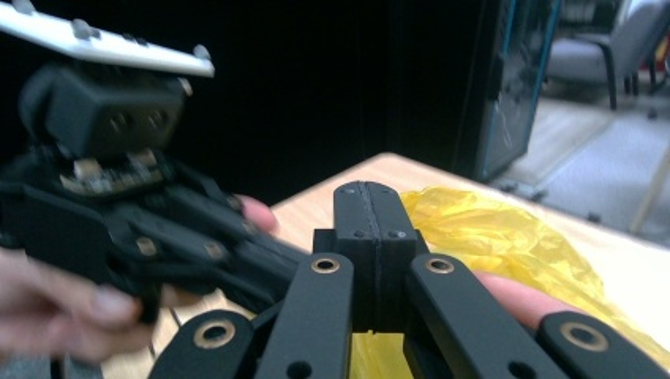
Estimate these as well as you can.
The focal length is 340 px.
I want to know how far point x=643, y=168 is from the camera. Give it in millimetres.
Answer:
1870 millimetres
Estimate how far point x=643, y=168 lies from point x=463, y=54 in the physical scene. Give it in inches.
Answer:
54.1 inches
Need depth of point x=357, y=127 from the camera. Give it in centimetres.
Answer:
157.7 centimetres
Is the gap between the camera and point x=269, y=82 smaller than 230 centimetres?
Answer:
yes
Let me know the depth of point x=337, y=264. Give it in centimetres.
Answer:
7.2 centimetres
